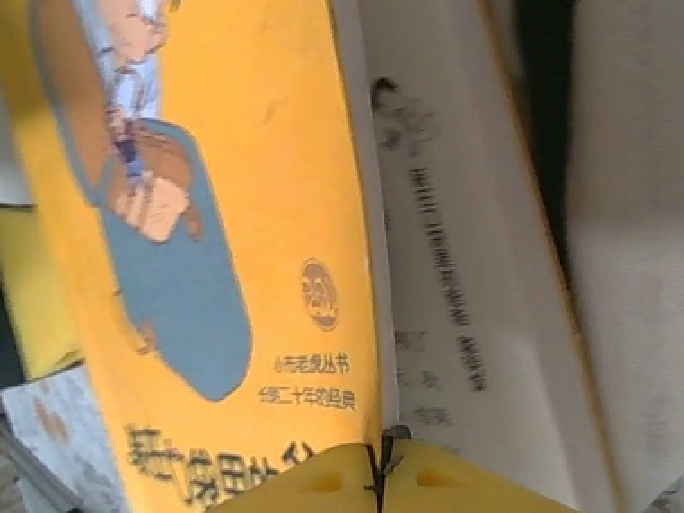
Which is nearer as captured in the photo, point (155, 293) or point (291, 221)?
point (291, 221)

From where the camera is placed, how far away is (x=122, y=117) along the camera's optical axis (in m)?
0.135

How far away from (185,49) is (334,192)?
0.039 m

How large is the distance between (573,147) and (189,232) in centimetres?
6.8

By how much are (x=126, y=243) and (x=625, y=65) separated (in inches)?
4.09

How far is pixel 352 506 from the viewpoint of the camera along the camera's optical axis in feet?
0.246

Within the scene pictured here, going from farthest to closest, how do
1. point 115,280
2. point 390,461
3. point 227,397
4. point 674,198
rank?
point 115,280 → point 227,397 → point 674,198 → point 390,461

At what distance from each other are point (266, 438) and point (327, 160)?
0.055 metres

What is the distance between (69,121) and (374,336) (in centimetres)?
9.9

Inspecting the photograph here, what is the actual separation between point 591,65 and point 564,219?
0.089 ft

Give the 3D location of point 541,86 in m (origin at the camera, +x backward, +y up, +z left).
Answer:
(-0.113, 0.028, -0.033)

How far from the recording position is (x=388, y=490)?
0.254 ft

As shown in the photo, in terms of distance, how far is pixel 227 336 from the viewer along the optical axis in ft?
0.414

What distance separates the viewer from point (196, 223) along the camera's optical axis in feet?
0.405

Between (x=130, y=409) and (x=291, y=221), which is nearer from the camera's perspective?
(x=291, y=221)

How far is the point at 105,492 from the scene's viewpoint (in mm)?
518

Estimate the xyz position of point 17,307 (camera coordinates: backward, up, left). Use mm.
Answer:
(-225, -16, 102)

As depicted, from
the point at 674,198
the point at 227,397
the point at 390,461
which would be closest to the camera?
the point at 390,461

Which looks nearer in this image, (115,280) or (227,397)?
(227,397)

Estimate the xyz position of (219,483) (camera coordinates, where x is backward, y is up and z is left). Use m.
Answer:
(-0.142, -0.044, 0.024)

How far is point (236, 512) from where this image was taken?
0.246 feet

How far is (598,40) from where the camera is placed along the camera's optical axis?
10.3 cm

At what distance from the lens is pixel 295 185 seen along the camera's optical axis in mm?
98
